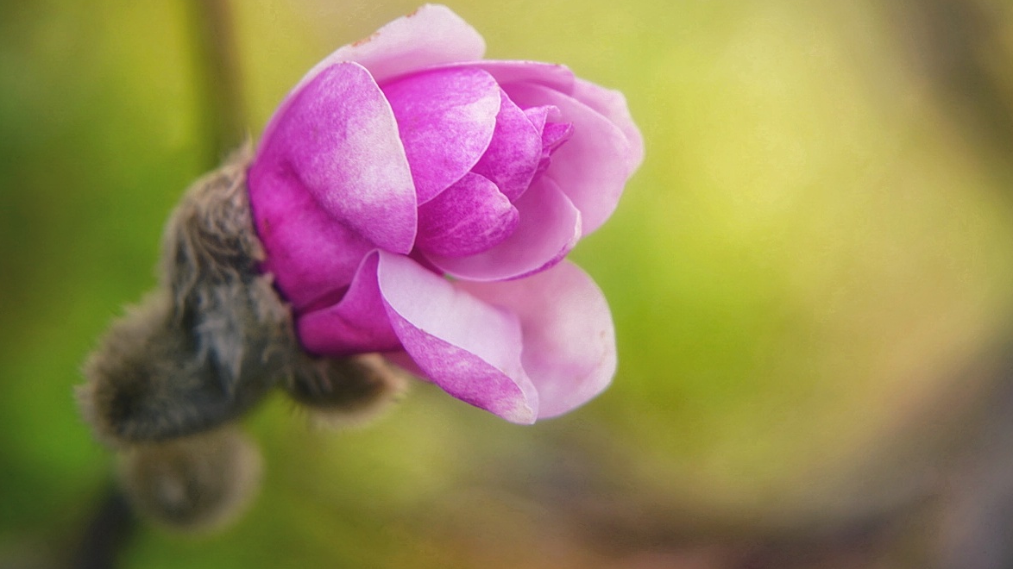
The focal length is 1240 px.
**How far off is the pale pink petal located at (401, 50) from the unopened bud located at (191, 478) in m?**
0.076

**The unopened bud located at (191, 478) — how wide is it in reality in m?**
0.013

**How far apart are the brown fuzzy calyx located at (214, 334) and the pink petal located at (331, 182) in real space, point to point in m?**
0.027

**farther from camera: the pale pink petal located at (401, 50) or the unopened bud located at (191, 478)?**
unopened bud

